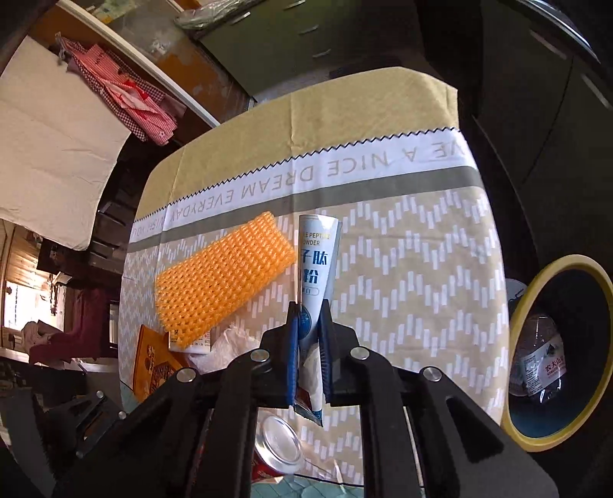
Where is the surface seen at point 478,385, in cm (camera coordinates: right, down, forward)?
(13.6, 10.3, 12.5)

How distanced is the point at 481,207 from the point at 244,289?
21.7cm

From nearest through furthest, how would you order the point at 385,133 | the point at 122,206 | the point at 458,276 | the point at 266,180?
the point at 458,276 < the point at 385,133 < the point at 266,180 < the point at 122,206

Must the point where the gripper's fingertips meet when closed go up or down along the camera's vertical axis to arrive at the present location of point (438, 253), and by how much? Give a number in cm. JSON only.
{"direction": "up", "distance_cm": 3.6}

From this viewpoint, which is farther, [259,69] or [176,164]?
[259,69]

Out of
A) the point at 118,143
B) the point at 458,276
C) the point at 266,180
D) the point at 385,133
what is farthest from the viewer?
the point at 118,143

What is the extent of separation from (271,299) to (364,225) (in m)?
0.11

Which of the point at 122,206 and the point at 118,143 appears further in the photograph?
the point at 122,206

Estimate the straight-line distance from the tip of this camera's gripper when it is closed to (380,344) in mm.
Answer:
80

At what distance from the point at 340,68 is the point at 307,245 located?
1823 mm

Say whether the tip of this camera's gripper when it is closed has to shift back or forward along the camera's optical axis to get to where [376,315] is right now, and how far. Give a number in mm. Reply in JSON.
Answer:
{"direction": "forward", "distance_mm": 49}

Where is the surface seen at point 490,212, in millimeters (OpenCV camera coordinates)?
(163, -35, 158)

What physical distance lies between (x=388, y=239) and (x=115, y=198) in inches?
102.17

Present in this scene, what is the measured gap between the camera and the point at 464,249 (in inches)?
6.30

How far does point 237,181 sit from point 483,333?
0.32 meters

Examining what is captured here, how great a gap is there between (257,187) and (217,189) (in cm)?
7.5

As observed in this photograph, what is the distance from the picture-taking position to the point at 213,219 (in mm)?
290

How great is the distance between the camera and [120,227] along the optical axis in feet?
6.98

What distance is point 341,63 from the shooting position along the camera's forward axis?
1286 mm

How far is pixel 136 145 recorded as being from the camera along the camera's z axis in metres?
1.12

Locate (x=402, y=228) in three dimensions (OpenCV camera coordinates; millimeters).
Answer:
(83, -21, 187)

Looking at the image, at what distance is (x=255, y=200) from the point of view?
26.6 cm

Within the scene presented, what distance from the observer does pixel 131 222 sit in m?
2.05

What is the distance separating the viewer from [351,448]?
0.15m

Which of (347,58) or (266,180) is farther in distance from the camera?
(347,58)

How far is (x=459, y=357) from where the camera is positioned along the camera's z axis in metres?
0.14

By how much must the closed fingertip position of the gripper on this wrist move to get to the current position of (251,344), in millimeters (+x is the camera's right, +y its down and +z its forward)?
(-52, 51, 82)
